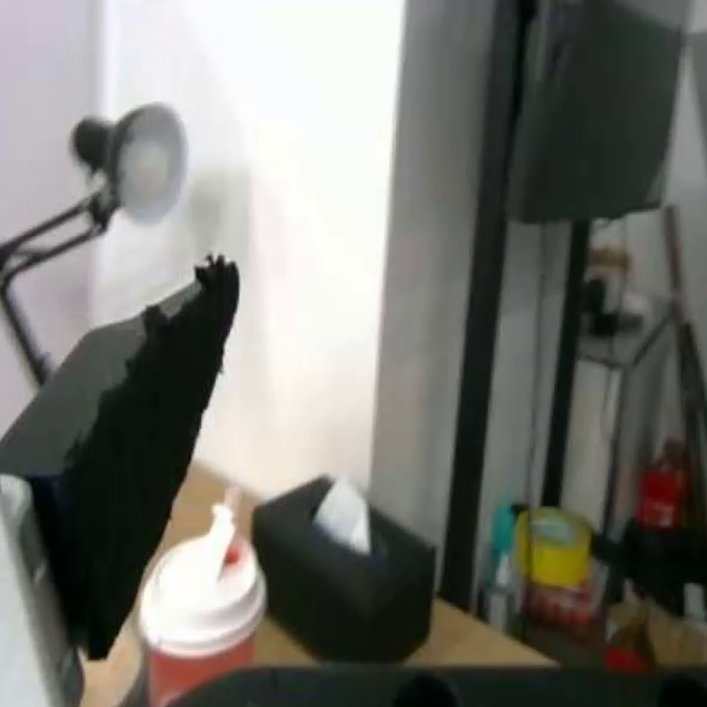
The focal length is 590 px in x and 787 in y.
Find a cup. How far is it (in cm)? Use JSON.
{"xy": [198, 623], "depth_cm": 41.2}
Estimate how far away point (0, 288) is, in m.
0.91
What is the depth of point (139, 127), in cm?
77.8
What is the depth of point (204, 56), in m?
0.98
